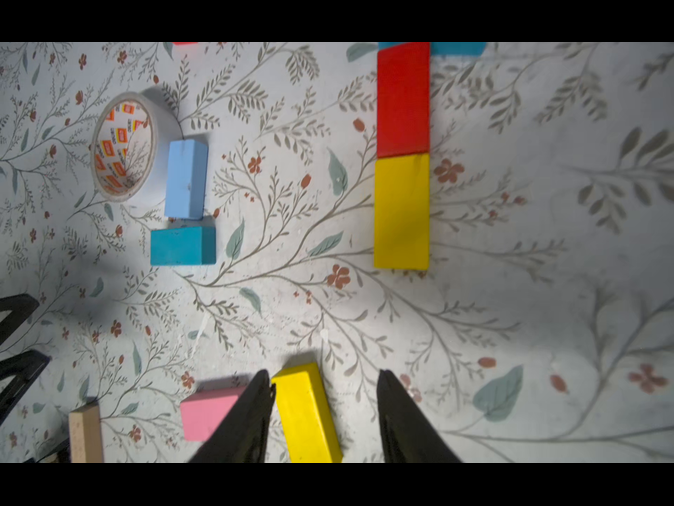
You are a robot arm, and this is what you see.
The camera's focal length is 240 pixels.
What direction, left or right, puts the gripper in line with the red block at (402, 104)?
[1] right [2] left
[1]
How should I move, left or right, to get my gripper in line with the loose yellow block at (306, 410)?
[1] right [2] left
[2]
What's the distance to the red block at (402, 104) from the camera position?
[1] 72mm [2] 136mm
[2]
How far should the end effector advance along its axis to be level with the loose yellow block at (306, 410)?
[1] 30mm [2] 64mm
[1]
